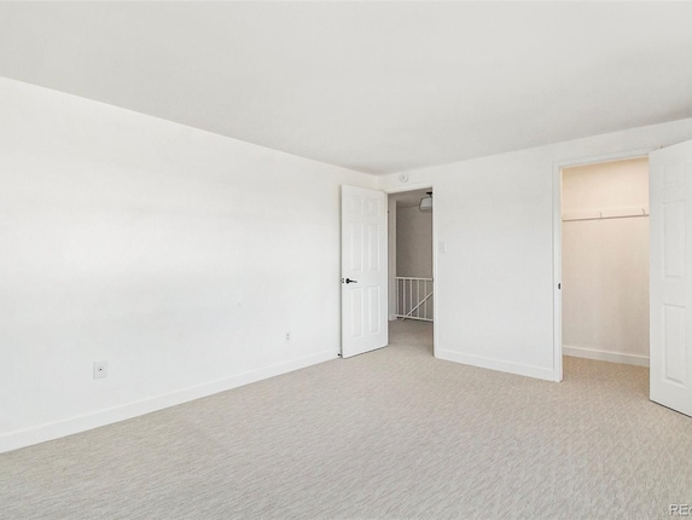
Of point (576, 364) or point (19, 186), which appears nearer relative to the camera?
point (19, 186)

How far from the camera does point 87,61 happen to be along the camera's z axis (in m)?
2.17

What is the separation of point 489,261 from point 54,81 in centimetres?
388

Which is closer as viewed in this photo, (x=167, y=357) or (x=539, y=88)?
(x=539, y=88)

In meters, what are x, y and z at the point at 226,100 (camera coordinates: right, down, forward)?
(-0.83, -1.11, 2.68)

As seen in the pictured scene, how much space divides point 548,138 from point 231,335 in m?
3.43

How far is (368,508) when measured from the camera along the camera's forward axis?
179 centimetres

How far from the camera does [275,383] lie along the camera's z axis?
3567mm

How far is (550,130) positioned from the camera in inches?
125

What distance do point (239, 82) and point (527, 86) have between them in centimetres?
183

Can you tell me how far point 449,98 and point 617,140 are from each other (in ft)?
5.86

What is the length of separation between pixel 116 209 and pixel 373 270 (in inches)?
114

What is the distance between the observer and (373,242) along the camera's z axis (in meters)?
4.84

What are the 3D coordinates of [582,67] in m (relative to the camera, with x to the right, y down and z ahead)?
(1.37, -1.11, 2.12)

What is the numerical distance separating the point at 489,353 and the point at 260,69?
135 inches

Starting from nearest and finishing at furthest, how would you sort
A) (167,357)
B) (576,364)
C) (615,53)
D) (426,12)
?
(426,12)
(615,53)
(167,357)
(576,364)

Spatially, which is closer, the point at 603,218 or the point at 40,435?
the point at 40,435

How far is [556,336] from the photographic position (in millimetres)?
3509

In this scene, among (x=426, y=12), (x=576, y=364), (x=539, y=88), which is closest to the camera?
(x=426, y=12)

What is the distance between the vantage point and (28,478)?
210cm

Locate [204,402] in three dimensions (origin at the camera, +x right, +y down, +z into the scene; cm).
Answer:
(-116, 117, 316)

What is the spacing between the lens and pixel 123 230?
2.86m

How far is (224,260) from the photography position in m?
3.45
